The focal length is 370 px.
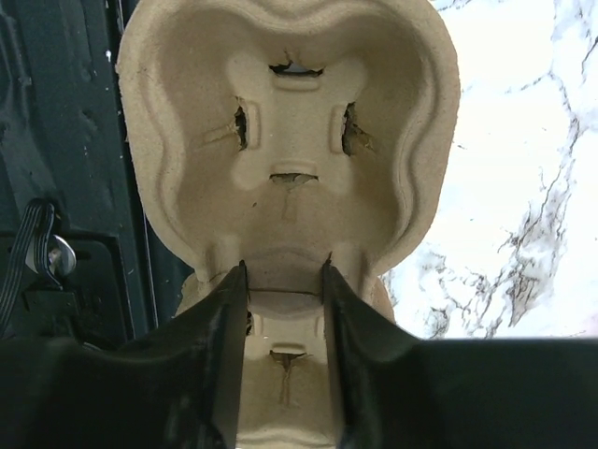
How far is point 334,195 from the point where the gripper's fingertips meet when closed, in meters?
0.039

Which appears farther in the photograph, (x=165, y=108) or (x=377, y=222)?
(x=377, y=222)

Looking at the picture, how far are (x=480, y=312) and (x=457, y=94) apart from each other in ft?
0.587

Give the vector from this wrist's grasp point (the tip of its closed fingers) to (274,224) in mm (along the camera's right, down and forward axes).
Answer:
(-5, -21, 2)

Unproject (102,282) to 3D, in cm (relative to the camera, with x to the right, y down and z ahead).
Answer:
(-12.0, 3.4, 22.0)

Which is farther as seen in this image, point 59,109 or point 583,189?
point 583,189

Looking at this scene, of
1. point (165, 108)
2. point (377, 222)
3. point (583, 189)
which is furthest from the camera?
point (583, 189)

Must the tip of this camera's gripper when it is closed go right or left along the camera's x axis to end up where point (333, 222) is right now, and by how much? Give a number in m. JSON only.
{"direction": "right", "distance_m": 0.019}

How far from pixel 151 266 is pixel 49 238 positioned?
0.058m

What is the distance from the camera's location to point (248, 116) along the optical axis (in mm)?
155

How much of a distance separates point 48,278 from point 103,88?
0.390ft

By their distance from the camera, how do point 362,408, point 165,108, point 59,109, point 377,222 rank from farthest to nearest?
1. point 59,109
2. point 377,222
3. point 165,108
4. point 362,408

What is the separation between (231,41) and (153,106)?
0.035m

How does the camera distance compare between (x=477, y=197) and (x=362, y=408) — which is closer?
(x=362, y=408)

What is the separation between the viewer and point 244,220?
15.4 cm

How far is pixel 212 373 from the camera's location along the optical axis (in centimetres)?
8.7

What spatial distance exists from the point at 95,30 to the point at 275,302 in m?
0.149

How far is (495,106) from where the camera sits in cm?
18.4

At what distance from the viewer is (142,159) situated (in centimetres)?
12.3

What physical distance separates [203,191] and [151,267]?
107 millimetres

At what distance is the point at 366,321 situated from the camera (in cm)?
8.8

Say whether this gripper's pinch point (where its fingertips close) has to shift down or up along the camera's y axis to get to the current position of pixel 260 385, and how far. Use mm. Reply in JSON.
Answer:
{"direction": "down", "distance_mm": 67}

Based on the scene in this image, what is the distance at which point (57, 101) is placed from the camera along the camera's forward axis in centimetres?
17.9

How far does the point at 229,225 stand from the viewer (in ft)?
0.498

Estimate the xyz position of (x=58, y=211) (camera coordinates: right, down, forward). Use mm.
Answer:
(-136, -8, 203)

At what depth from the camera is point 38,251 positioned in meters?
0.209

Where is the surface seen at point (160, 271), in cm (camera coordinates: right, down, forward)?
(-9.0, 2.9, 23.3)
